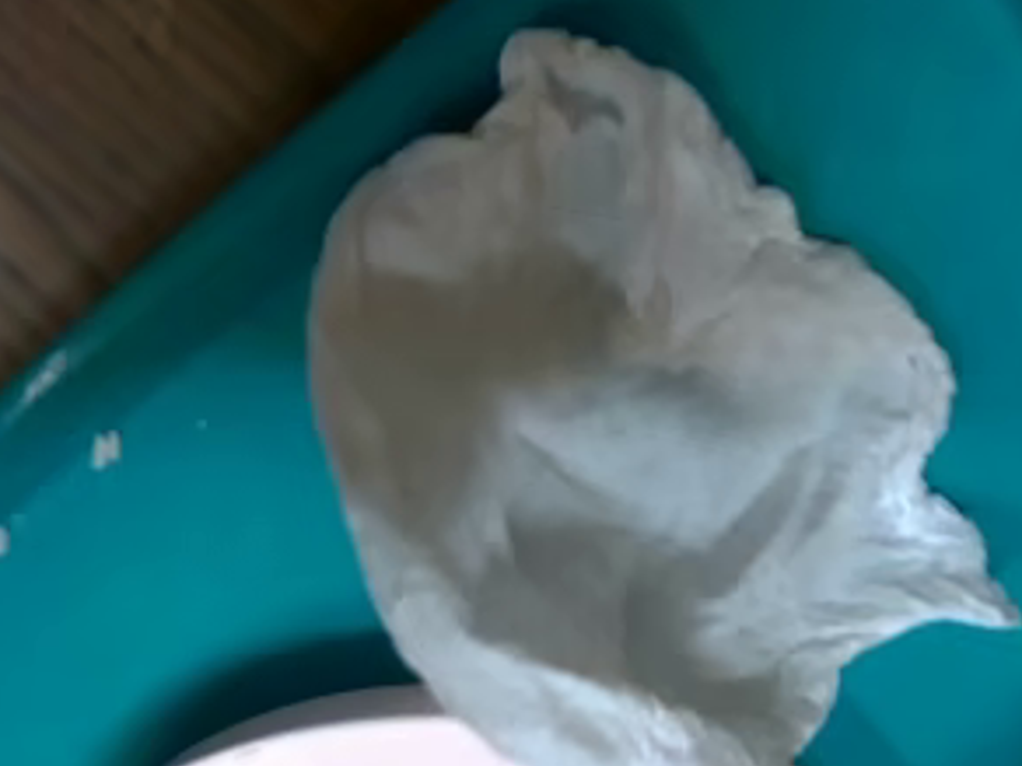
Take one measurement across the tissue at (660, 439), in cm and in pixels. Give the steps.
Real span ≈ 9.1 cm
Opposite edges: (424, 676), (849, 250)
Span in the image = √((849 − 424)² + (676 − 250)²) = 602 px
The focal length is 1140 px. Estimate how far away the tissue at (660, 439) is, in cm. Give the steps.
Depth = focal length × real span ÷ span in the image = 1140 × 9.1 ÷ 602 = 17.2 cm
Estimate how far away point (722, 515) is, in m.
0.191
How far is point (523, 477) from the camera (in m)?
0.179
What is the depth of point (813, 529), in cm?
19.2
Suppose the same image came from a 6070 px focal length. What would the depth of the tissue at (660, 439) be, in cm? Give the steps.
Depth = focal length × real span ÷ span in the image = 6070 × 9.1 ÷ 602 = 91.8 cm
